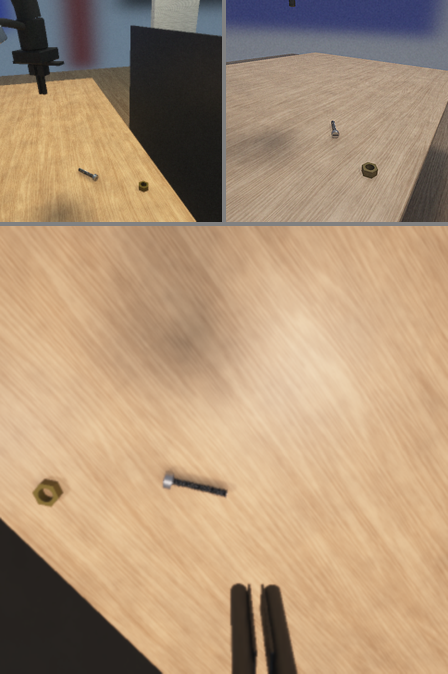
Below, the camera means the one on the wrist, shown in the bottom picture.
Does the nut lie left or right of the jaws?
Left.
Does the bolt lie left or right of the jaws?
Left.
